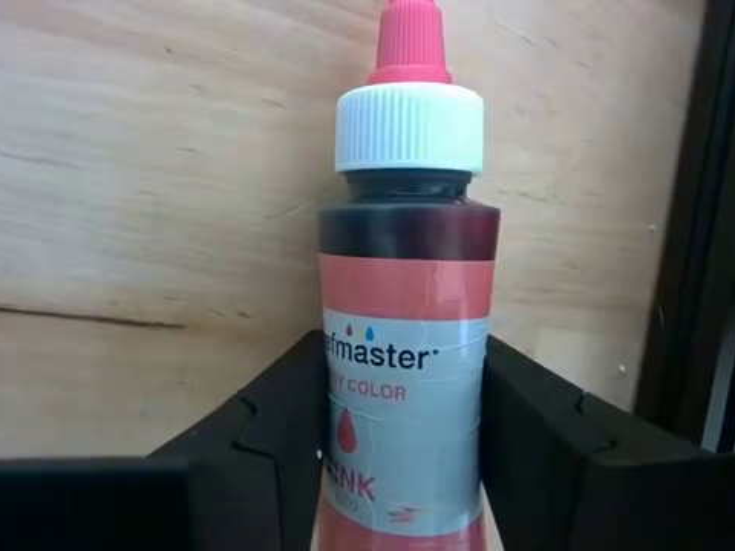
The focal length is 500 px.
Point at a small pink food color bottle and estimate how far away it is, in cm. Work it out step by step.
Pixel: (409, 236)
Edge pixels: (320, 275), (492, 275)
Apparent size = 492 - 320 = 172 px
Actual size: about 3.1 cm
Depth = focal length * actual size / apparent size = 500 * 3.1 / 172 = 9.0 cm
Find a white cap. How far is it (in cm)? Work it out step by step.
Pixel: (409, 123)
Edge pixels: (337, 127), (483, 127)
Apparent size = 483 - 337 = 146 px
Actual size: about 2.6 cm
Depth = focal length * actual size / apparent size = 500 * 2.6 / 146 = 8.9 cm
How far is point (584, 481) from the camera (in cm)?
6.0
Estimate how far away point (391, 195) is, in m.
0.09
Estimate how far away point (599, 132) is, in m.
0.14
